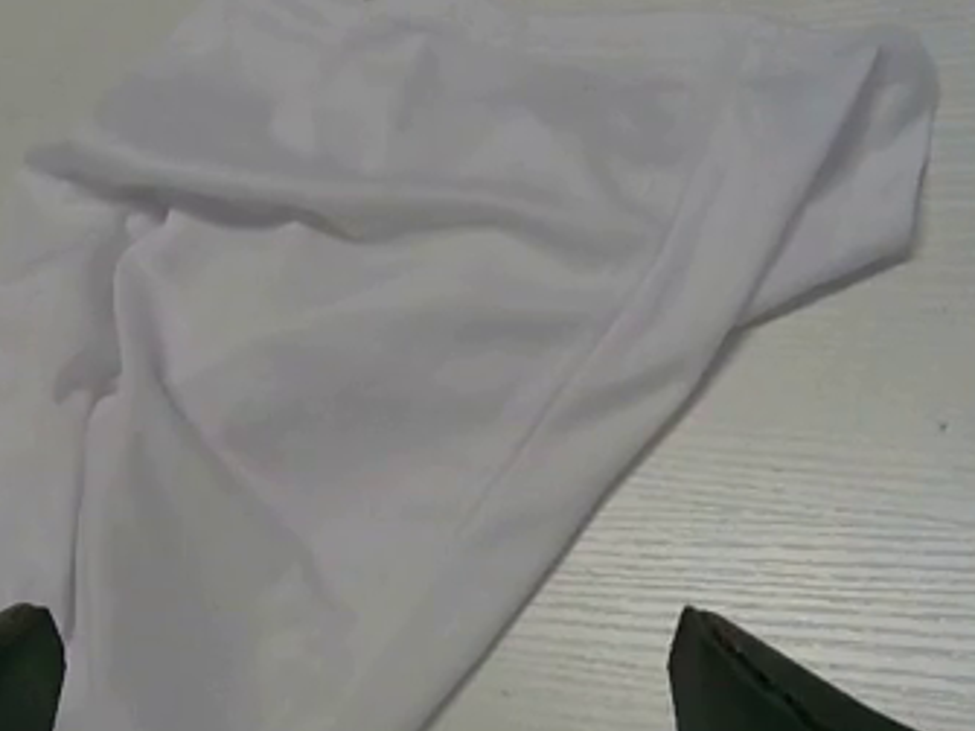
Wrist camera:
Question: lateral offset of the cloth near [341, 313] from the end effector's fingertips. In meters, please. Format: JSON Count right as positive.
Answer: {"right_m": -0.019}

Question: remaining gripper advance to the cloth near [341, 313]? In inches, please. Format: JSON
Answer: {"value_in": 8.4}

